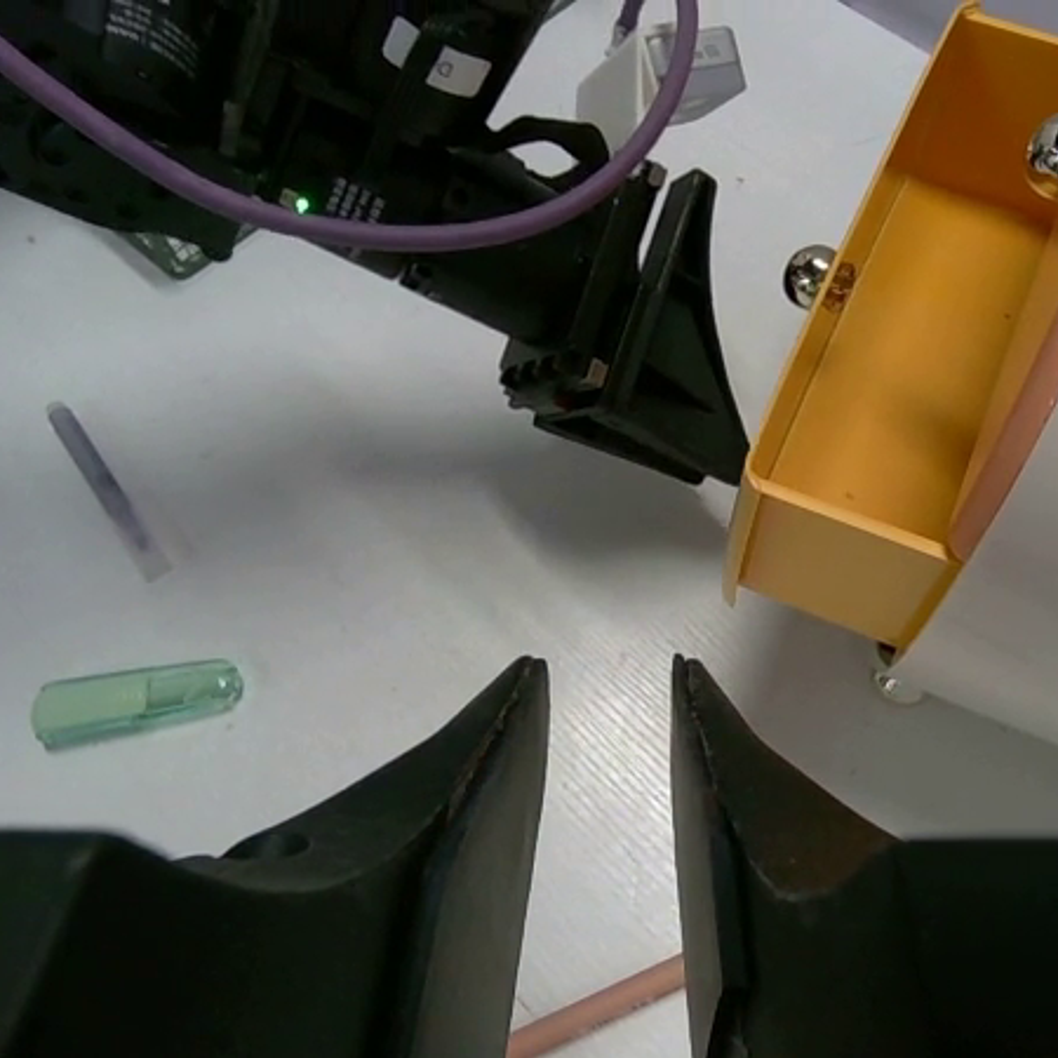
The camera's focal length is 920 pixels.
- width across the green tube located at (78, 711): 2.5 centimeters
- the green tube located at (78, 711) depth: 39.0 centimeters
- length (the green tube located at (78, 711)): 8.8 centimeters
